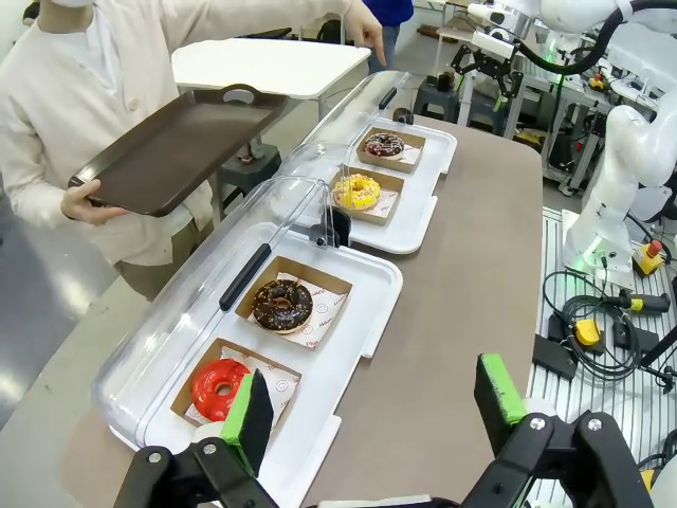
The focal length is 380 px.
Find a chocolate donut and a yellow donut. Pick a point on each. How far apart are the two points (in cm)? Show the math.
Chocolate donut: pixel (282, 304), depth ~ 57.9 cm
Yellow donut: pixel (355, 193), depth ~ 75.1 cm
Gap in the image plane ~ 23.3 cm
Depth gap = 75.1 - 57.9 = 17.2 cm
Straight-line distance = sqrt(gap in the image plane**2 + depth gap**2) = sqrt(23.3**2 + 17.2**2) = 29.0 cm
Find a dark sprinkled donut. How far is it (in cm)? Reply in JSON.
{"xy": [382, 145], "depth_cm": 85.9}
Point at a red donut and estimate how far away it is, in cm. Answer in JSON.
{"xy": [222, 373], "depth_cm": 49.3}
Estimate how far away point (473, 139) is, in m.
0.976
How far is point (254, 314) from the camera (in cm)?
56.5
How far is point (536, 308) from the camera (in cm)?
61.4
